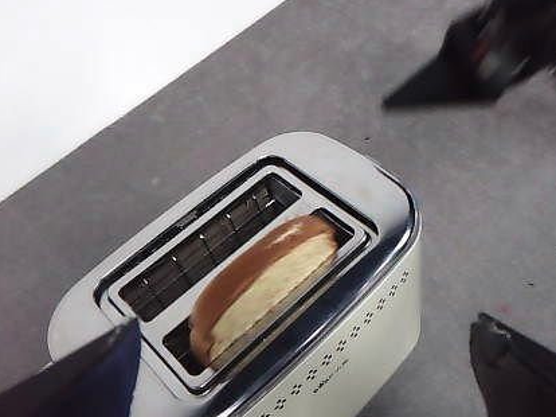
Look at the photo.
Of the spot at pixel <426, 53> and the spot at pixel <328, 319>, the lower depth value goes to the spot at pixel <328, 319>.
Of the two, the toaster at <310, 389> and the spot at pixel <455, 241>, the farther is the spot at pixel <455, 241>.
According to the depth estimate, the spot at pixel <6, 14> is 0.654 m from the camera.
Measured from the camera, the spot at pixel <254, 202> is 0.465 m away.
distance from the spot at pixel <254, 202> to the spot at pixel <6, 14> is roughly 0.381 m
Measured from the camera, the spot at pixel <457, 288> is 0.568 m away.
